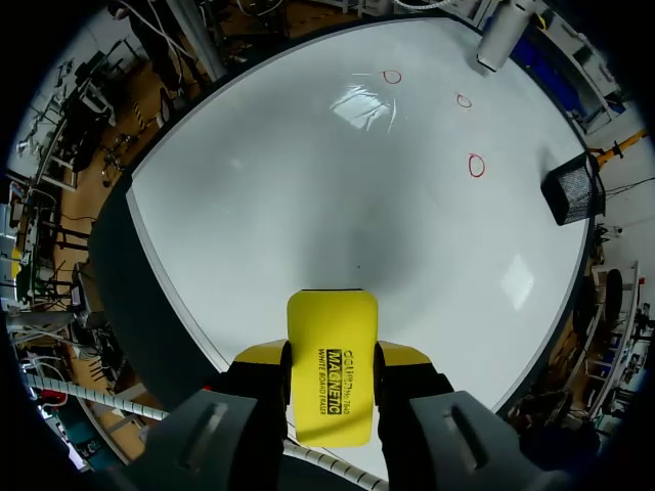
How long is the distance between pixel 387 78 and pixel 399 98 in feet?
0.143

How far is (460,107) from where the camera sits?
0.678 ft

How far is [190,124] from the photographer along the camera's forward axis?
0.207 meters

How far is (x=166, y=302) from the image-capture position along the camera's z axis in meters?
0.183

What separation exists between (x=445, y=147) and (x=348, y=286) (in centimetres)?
18.6

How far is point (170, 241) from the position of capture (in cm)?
19.0

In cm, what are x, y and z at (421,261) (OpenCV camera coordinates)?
(8.1, 1.0, 18.6)

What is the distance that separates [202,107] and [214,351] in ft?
1.013

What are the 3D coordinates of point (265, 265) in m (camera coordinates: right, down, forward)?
(-0.060, 0.013, 0.187)

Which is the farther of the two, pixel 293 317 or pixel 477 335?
pixel 477 335

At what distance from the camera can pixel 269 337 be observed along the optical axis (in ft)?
0.589

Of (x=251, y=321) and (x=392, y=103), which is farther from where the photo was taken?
(x=392, y=103)

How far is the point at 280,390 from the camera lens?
0.065 m

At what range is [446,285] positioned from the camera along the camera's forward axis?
18.3 cm

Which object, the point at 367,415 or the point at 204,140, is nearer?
the point at 367,415

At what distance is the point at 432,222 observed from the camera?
19.0 centimetres

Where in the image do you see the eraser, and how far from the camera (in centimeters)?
(330, 327), 10.1 centimeters

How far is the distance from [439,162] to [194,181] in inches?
10.59
